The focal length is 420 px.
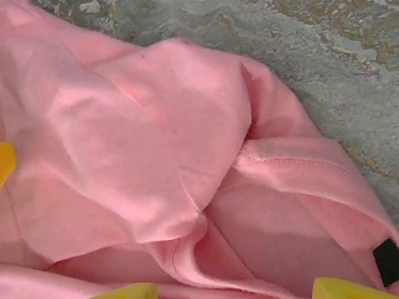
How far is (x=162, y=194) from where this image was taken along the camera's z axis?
20.3 centimetres

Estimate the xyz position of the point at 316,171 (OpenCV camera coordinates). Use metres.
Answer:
(0.051, 0.010, 0.179)

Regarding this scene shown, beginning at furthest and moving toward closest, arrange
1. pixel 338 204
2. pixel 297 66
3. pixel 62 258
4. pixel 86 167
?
pixel 62 258 > pixel 86 167 > pixel 297 66 > pixel 338 204

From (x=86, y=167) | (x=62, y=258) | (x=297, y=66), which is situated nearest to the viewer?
(x=297, y=66)

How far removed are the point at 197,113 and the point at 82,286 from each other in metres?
0.116

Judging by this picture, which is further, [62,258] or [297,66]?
[62,258]

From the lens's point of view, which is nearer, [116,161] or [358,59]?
[358,59]

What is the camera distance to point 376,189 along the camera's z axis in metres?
0.188

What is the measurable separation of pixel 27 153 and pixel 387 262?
0.218m

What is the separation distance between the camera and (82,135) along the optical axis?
9.23 inches

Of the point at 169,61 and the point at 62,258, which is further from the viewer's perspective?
the point at 62,258

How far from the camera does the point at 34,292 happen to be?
247mm

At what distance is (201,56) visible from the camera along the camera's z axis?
198 millimetres

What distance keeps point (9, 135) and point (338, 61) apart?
0.707 ft

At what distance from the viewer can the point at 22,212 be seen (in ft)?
0.911

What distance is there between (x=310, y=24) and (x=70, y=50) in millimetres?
143

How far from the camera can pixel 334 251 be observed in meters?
0.193

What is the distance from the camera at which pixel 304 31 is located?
0.681ft

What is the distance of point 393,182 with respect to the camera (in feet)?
0.607

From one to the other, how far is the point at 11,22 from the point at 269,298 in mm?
229

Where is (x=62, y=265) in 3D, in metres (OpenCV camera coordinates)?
(-0.082, 0.070, 0.260)

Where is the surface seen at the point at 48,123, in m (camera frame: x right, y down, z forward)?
(-0.089, -0.015, 0.255)

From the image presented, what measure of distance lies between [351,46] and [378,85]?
0.023 metres
